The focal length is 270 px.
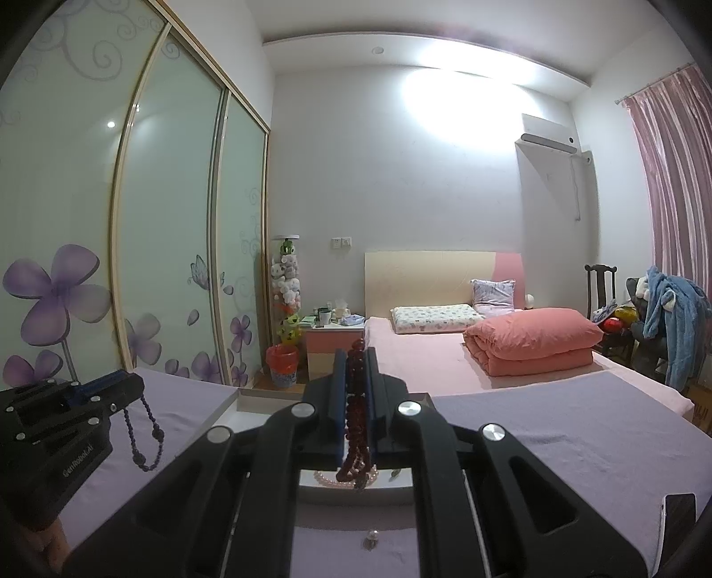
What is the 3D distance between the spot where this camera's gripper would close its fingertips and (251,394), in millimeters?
373

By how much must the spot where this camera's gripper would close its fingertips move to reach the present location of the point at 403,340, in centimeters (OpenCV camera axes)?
(30.8, 28.5, 158.5)

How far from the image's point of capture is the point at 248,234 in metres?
2.002

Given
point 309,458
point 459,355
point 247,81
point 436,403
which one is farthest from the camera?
point 247,81

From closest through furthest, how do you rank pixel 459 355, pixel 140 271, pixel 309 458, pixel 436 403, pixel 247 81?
pixel 309 458 < pixel 436 403 < pixel 140 271 < pixel 459 355 < pixel 247 81

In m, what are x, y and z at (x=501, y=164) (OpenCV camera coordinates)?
(1.407, -1.212, 2.160)

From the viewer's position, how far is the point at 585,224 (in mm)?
2150

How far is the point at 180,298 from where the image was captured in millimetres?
1209

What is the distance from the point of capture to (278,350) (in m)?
2.062

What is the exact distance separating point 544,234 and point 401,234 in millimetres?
1485

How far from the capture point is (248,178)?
1.932 m

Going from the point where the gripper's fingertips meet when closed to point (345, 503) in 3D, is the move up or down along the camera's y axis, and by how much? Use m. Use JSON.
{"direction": "down", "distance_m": 0.183}

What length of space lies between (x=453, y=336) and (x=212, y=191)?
1.819 metres

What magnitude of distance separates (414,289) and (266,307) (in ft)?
4.205

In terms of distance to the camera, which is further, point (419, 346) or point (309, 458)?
point (419, 346)

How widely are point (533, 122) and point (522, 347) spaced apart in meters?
2.395

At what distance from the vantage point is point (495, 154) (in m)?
2.153

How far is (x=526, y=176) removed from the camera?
7.069 ft

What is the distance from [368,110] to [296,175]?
0.933 m

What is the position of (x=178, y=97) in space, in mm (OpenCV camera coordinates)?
(-919, -1002, 926)

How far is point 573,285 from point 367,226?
225.7 centimetres

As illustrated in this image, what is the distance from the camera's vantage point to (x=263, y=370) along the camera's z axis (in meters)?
2.216

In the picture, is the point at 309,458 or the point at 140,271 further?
the point at 140,271

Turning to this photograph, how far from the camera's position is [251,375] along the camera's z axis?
1.974 m

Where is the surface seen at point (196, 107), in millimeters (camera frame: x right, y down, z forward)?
(-914, -1045, 1106)

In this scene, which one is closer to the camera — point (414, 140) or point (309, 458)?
point (309, 458)

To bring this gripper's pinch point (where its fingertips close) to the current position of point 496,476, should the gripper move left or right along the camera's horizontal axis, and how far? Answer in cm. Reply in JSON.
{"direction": "right", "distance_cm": 3.3}
